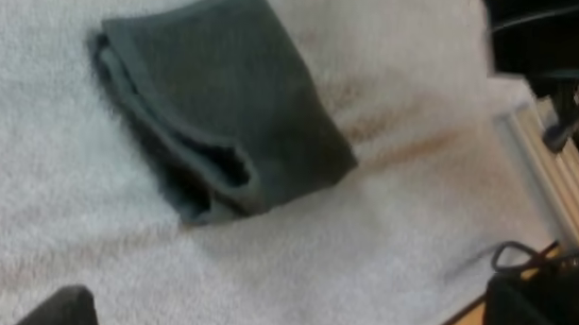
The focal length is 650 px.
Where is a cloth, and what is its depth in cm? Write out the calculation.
Pixel: (209, 75)
Opposite edges: (171, 11), (275, 205)
Size in pixels = √((275 − 171)² + (205 − 11)²) = 220 px
Actual size ≈ 15.3 cm
Distance from the camera = focal length × actual size ÷ size in pixels = 650 × 15.3 ÷ 220 = 45.2 cm
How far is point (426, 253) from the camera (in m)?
0.50
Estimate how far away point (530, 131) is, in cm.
61.0
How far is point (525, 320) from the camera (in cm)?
8.5
